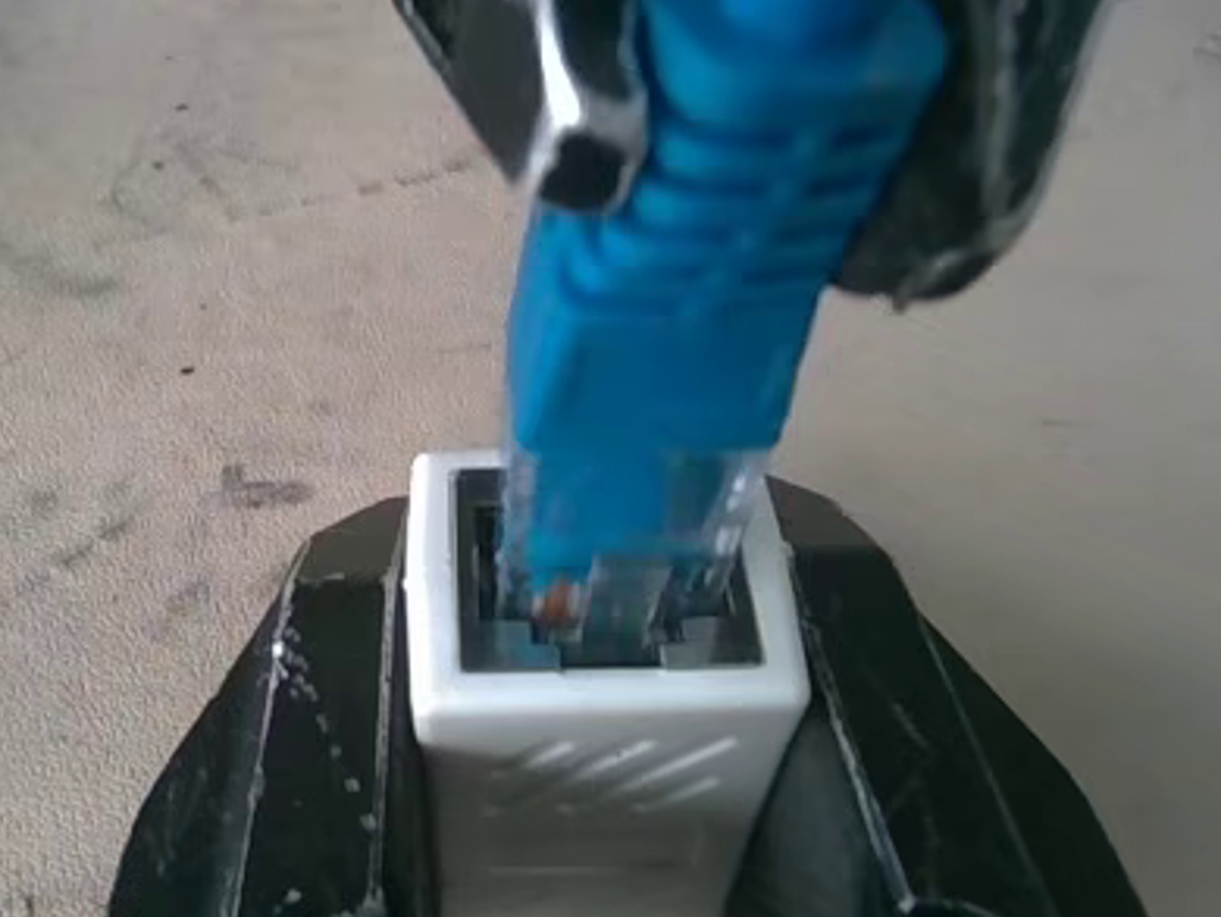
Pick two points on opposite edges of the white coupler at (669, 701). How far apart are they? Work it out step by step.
Real size ≈ 2.3 cm
Edge pixels: (411, 701), (809, 701)
Apparent size = 809 − 411 = 398 px
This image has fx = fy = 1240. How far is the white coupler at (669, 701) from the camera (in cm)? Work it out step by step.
Distance from the camera = focal length × real size / apparent size = 1240 × 2.3 / 398 = 7.2 cm
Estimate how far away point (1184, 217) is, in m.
0.141
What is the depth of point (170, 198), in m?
0.140
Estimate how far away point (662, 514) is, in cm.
6.4
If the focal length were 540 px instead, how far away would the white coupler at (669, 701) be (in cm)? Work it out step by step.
Distance from the camera = focal length × real size / apparent size = 540 × 2.3 / 398 = 3.1 cm
